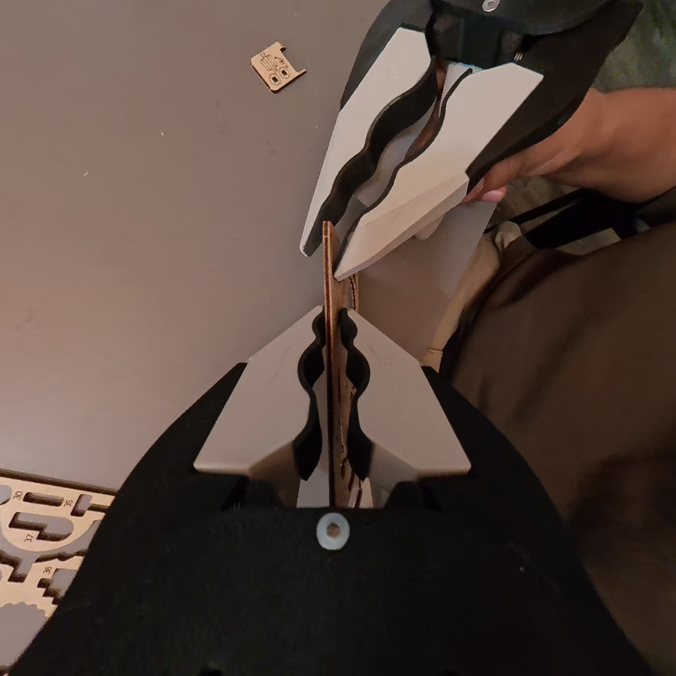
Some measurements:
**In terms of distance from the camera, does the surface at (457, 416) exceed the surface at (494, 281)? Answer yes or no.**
No.

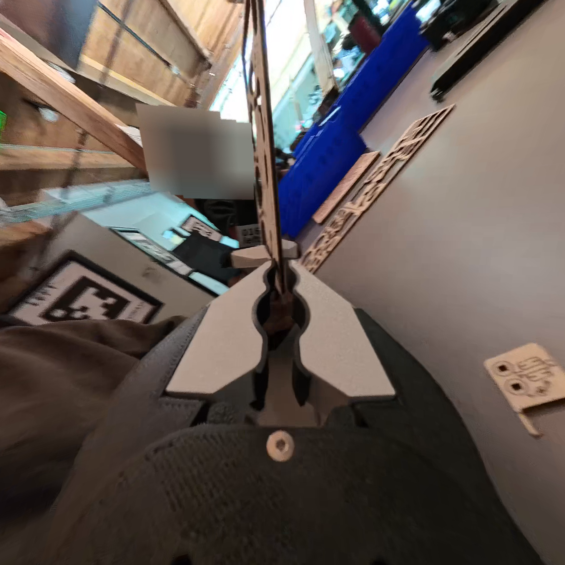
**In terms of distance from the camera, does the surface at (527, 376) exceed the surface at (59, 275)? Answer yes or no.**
No.

